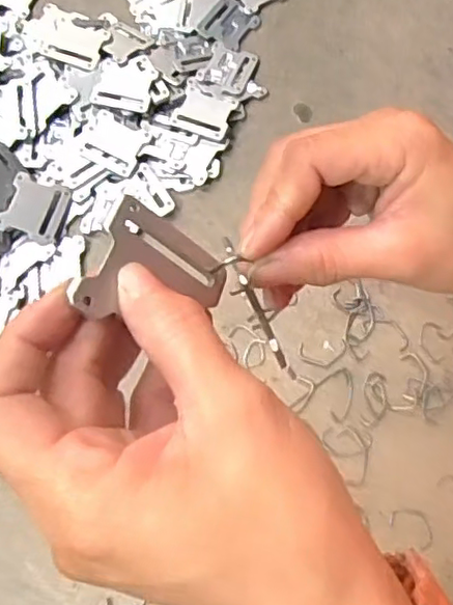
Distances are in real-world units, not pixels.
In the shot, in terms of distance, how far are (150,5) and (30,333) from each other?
19.13 inches

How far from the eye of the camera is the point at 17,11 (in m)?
0.575

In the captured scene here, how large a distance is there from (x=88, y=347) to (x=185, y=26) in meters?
0.451

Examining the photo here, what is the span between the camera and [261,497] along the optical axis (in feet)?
0.554

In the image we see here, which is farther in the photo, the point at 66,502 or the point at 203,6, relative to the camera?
the point at 203,6

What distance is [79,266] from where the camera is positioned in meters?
0.512

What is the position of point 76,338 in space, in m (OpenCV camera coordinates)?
(-0.044, 0.009, 0.198)

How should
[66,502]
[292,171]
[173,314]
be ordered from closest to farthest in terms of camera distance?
[66,502]
[173,314]
[292,171]

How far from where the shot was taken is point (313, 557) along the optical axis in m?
0.168

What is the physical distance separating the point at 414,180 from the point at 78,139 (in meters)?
0.381

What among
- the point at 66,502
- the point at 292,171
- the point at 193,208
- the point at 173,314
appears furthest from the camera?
the point at 193,208

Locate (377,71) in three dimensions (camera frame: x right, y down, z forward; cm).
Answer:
(13.9, -21.4, 53.6)

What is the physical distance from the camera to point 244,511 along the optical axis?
0.551ft

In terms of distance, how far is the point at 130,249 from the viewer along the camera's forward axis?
20.7cm

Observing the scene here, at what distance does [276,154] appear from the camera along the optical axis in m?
0.226

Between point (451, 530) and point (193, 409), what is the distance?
0.327 meters

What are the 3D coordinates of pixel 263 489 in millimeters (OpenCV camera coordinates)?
(11, 46, 169)

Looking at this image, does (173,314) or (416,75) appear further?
(416,75)

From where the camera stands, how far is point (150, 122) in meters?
0.531

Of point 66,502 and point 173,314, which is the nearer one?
point 66,502

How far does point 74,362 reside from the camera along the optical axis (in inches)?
7.74

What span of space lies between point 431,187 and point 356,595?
125 mm

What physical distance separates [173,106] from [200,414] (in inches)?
16.41
